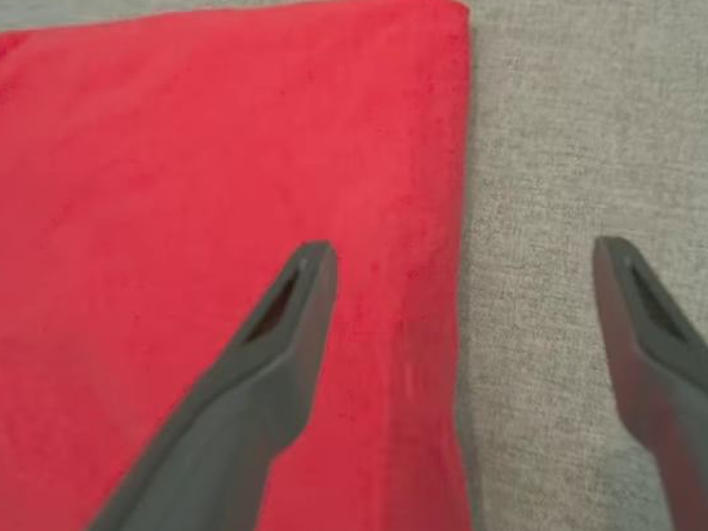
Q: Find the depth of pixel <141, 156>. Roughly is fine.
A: 8 in
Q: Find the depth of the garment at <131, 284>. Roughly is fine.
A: 7 in
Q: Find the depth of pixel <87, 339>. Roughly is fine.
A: 8 in
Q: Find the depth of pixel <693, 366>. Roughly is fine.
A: 3 in
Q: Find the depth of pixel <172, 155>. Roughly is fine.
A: 8 in
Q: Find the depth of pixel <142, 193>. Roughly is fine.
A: 8 in
